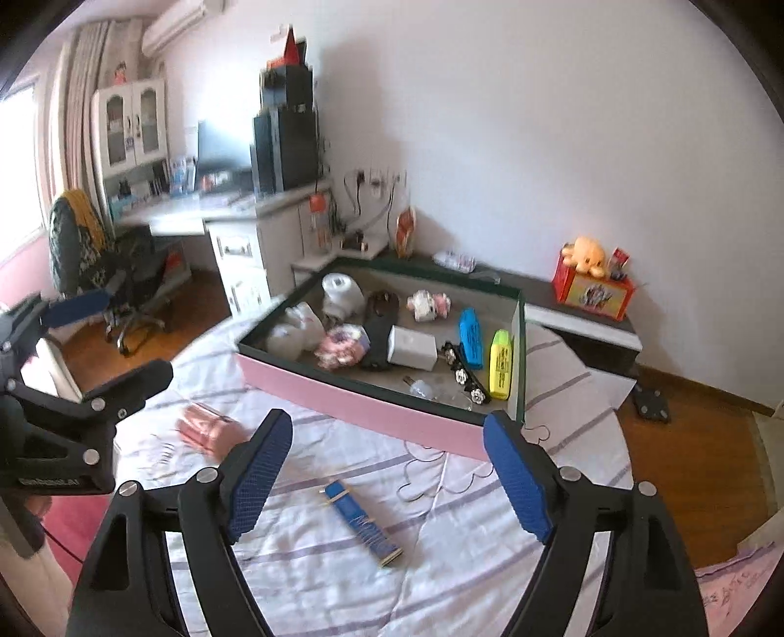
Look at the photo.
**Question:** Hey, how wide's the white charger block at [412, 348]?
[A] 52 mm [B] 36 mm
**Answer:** [A]

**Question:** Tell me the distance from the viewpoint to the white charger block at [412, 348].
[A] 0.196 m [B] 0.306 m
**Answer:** [B]

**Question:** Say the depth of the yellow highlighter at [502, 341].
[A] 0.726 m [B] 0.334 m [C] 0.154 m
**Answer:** [B]

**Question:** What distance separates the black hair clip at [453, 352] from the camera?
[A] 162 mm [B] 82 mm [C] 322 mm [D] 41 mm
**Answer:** [C]

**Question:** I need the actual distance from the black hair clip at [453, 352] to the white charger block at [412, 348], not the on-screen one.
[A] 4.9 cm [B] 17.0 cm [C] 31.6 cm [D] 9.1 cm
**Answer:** [A]

